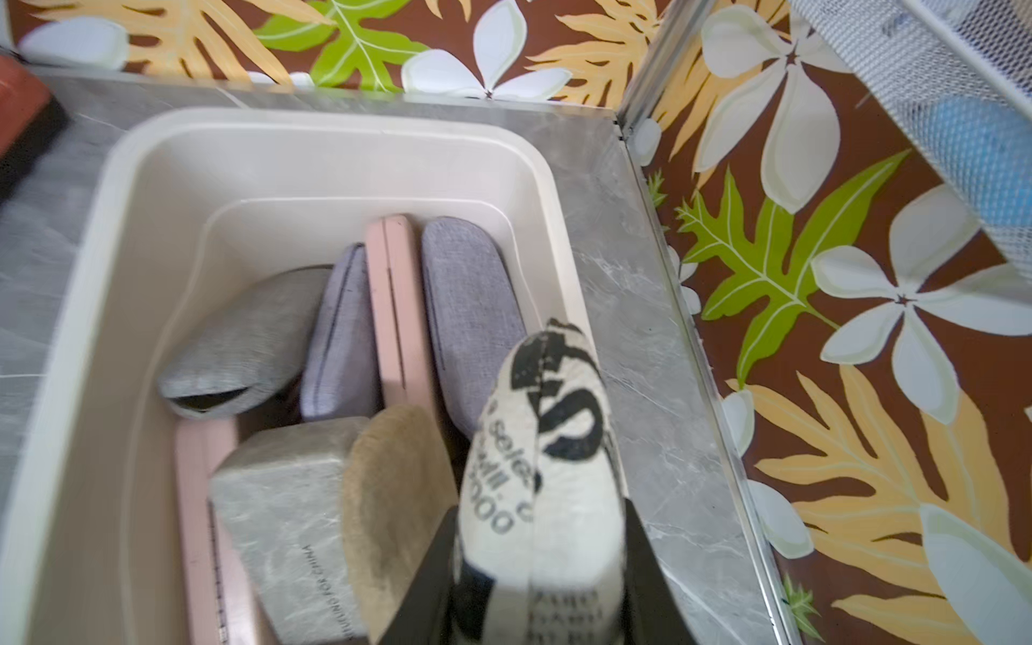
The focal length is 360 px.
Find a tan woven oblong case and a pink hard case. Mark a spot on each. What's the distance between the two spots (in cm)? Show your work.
Tan woven oblong case: at (391, 474), depth ~ 13.8 cm
Pink hard case: at (393, 313), depth ~ 23.3 cm
Gap across the image ~ 6.7 cm
Depth gap = 23.3 - 13.8 = 9.5 cm
Straight-line distance = sqrt(gap across the image**2 + depth gap**2) = sqrt(6.7**2 + 9.5**2) = 11.6 cm
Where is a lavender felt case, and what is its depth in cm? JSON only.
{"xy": [468, 313], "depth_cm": 22.9}
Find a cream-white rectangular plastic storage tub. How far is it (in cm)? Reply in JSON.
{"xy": [313, 119], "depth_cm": 20.5}
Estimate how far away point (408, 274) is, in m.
0.24
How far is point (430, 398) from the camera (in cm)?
21.7
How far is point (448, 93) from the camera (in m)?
0.50
